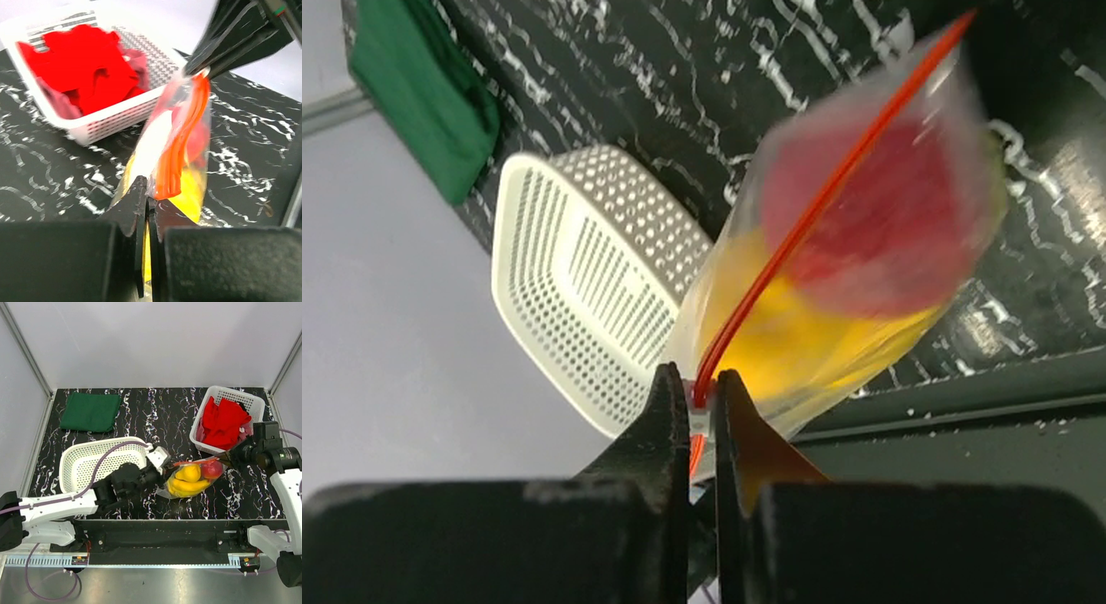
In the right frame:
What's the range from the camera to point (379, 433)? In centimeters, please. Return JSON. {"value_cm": 78.5}
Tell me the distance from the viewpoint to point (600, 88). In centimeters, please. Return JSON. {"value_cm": 46.5}
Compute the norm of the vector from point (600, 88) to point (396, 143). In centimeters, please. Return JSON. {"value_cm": 59.7}
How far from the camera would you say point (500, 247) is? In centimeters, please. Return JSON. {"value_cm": 57.4}
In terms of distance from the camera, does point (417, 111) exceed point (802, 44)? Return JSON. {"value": true}
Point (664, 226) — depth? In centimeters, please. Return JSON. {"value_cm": 44.4}
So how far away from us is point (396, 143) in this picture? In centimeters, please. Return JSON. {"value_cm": 89.7}
